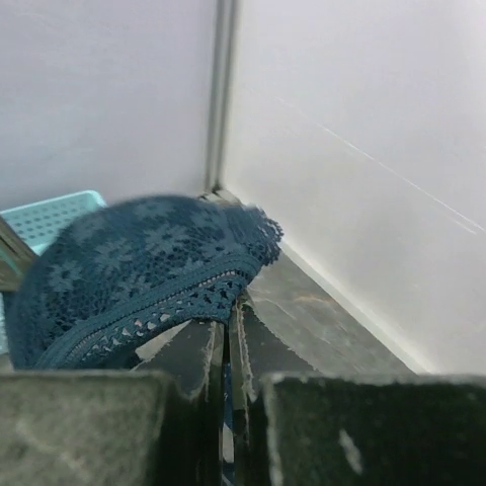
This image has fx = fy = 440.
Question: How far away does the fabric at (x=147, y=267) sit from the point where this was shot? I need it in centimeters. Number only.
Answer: 12.0

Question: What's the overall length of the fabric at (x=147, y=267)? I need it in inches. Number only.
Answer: 3.5

